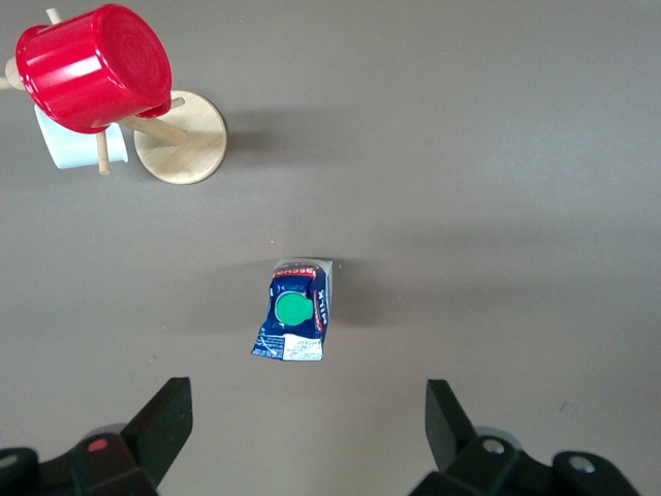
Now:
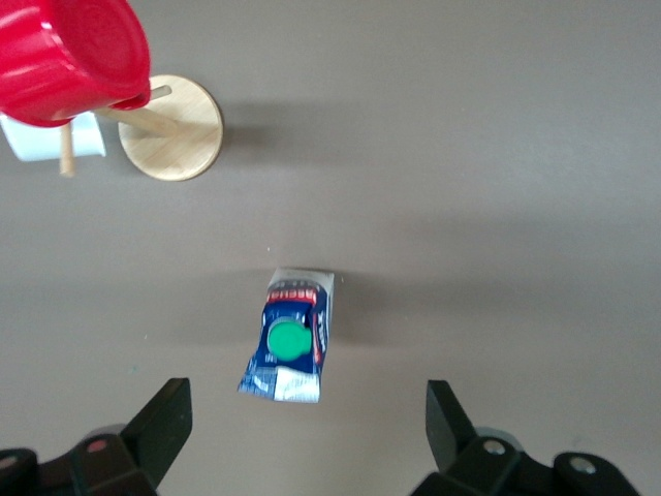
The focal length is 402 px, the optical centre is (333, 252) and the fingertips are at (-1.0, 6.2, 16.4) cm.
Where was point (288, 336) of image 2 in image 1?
[293, 305]
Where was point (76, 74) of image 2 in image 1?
[119, 89]
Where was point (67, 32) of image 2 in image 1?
[112, 56]
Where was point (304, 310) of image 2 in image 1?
[305, 284]
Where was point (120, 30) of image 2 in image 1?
[148, 53]
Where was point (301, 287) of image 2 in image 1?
[302, 266]
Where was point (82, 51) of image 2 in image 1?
[122, 70]
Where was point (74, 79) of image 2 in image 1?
[117, 92]
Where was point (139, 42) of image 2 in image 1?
[163, 62]
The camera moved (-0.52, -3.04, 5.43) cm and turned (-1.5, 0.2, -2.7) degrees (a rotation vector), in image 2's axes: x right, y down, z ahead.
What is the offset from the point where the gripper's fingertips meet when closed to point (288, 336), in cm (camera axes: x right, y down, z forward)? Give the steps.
Same point in image 1: (293, 305)
Lens distortion: small
With the camera's turn undone = (293, 305) rotated by (1.5, -0.2, 2.7) degrees = (290, 292)
Shift in y = 292 - 336 = -44 px
Pixels from centre = 292 - 252 = 40 px
Depth = (focal length * move down - pixels from centre * move ahead) / shift = (402 * (-3.04) - 40 * 5.43) / (-44) = (-1222.08 - 217.2) / (-44) = -1439.28 / (-44) = 32.7 cm
Right of the camera = (x - centre x) * depth / focal length = (288 - 333) * 32.7 / 402 = -3.7 cm
Down from the camera = (y - centre y) * depth / focal length = (336 - 252) * 32.7 / 402 = 6.8 cm
From the fingertips = (right, down, depth) - fingertips = (-3.7, 6.8, 32.7) - (-1.0, 6.2, 16.4) = (-2.7, 0.6, 16.3) cm
Between the fingers? no
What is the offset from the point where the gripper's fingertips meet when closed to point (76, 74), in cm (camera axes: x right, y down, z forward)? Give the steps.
Same point in image 1: (119, 89)
Lens distortion: small
With the camera's turn undone = (119, 89) rotated by (1.5, -0.2, 2.7) degrees = (123, 66)
Shift in x = 123 - 76 = 47 px
Pixels from centre = 123 - 333 = -210 px
Depth = (focal length * move right - pixels from centre * move ahead) / shift = (402 * (-0.52) - (-210) * 5.43) / 47 = (-209.04 - (-1140.3)) / 47 = 931.26 / 47 = 19.8 cm
Right of the camera ≈ -12.8 cm
Down from the camera ≈ -8.9 cm
From the fingertips = (right, down, depth) - fingertips = (-12.8, -8.9, 19.8) - (-1.0, 6.2, 16.4) = (-11.8, -15.1, 3.4) cm
Between the fingers? no
